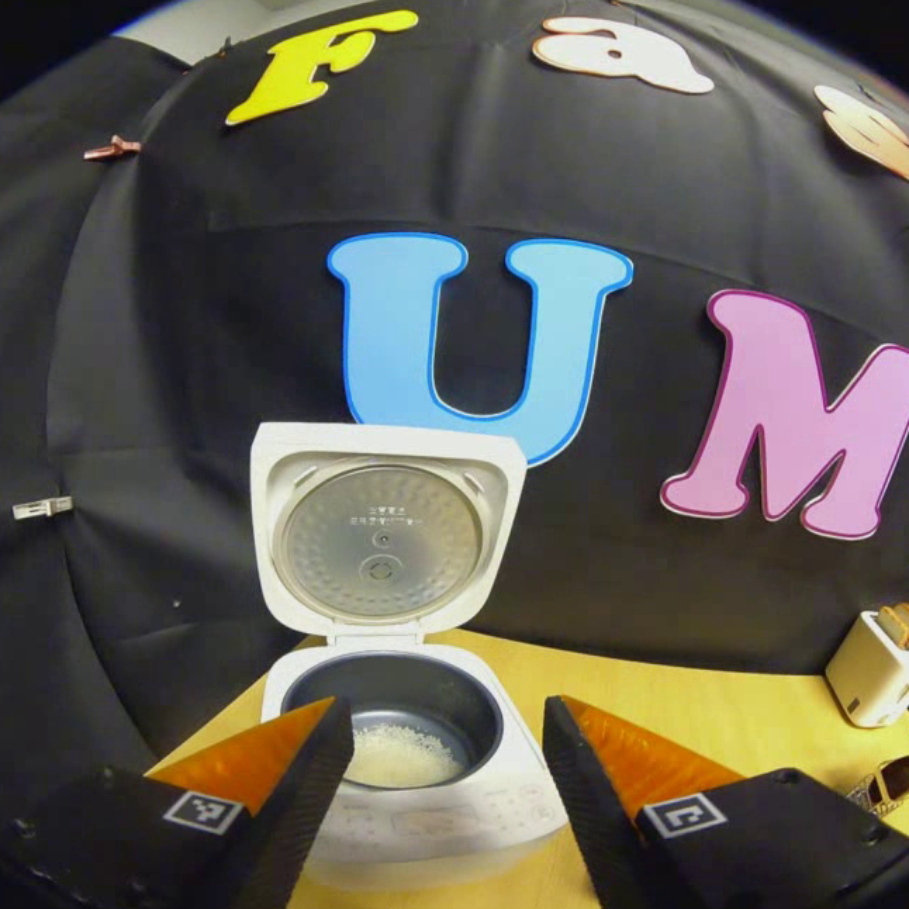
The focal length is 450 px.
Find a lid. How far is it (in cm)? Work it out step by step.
Pixel: (380, 500)
Edges: (255, 532), (507, 532)
Apparent size = 507 - 255 = 252 px
Physical size ~ 22.1 cm
Distance = focal length * physical size / apparent size = 450 * 22.1 / 252 = 39.5 cm
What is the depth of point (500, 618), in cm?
63.4
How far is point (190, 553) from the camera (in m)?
0.651
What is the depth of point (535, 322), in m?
0.406
